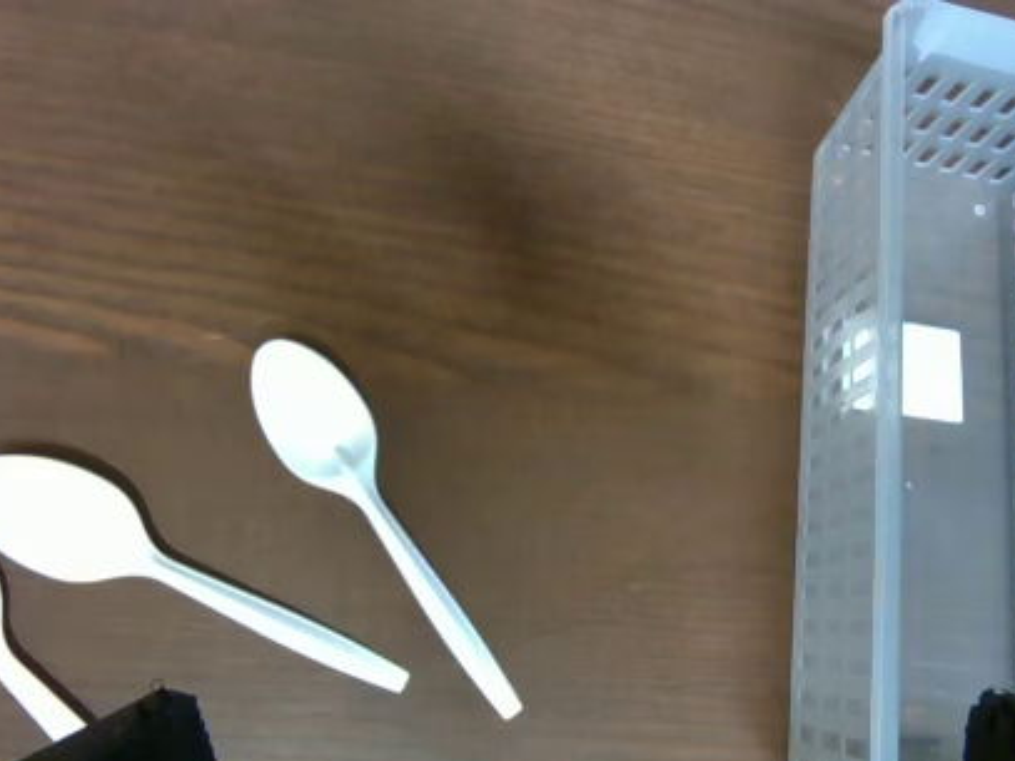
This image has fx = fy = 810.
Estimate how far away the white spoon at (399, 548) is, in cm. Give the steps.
True span: about 17.4 cm
Edge pixels: (264, 344), (513, 718)
Apparent span = sqrt((513 - 264)^2 + (718 - 344)^2) = 449 px
Distance from the camera = focal length * true span / apparent span = 810 * 17.4 / 449 = 31.4 cm
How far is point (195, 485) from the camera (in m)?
0.306
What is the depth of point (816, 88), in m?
0.402
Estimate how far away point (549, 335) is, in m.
0.346
